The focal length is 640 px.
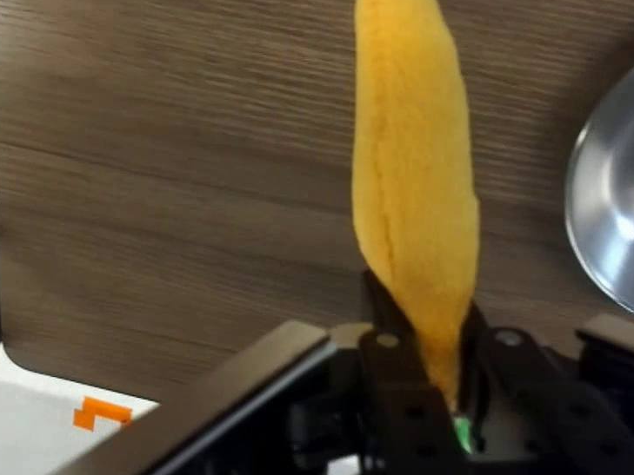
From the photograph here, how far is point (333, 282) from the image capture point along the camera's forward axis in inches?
12.86

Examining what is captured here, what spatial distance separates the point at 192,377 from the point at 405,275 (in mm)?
256

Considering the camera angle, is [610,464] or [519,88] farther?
[519,88]

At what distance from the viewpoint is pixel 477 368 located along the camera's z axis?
0.13 meters

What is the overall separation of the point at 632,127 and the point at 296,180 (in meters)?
0.14

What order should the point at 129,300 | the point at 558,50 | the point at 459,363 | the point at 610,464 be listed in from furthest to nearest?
the point at 129,300, the point at 558,50, the point at 459,363, the point at 610,464

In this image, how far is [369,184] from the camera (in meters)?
0.15

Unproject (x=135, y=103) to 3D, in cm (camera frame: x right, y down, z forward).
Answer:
(-8.5, -6.3, 29.9)

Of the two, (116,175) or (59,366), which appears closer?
(116,175)

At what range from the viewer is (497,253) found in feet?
1.00

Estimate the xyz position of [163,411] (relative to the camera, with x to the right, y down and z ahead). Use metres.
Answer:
(-0.025, 0.028, 0.103)

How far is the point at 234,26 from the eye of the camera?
275mm

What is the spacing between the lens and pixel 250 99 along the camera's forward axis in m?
0.29

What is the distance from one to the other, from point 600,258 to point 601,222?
0.051 feet

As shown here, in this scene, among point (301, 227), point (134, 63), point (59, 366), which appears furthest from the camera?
point (59, 366)

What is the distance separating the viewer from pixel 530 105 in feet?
0.89

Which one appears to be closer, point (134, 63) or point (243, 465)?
point (243, 465)

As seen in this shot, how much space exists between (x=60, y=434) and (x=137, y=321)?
1.29 metres

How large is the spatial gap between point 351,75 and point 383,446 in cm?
21.2

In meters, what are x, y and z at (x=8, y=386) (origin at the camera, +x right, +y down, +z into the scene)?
(-0.693, 0.336, 1.424)

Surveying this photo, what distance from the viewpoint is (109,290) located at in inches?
13.88

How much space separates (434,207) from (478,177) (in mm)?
150

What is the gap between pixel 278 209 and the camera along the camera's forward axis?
31.3 centimetres
